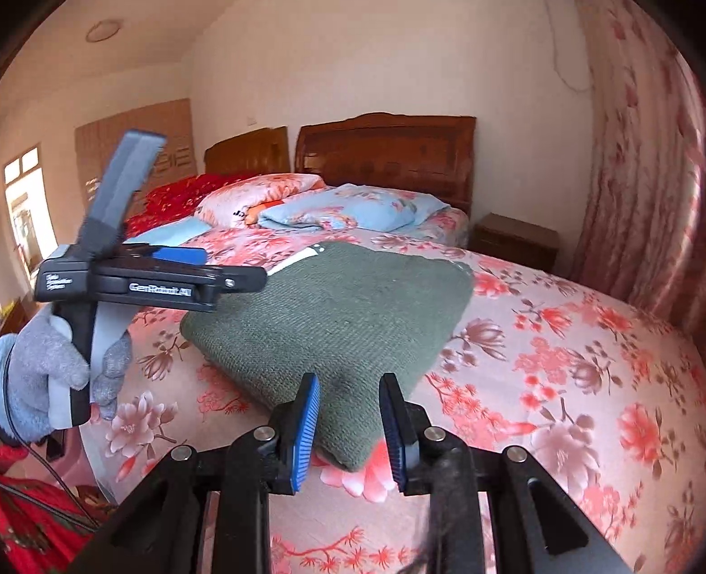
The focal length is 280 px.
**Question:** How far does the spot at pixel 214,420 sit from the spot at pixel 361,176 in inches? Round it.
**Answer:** 76 inches.

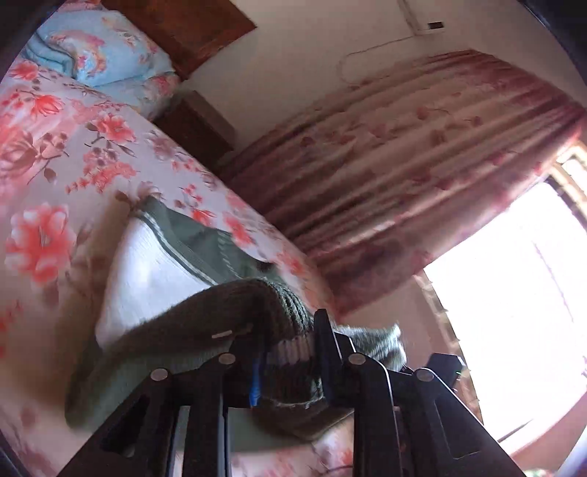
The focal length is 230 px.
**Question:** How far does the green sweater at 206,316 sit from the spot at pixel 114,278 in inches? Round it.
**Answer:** 4 inches.

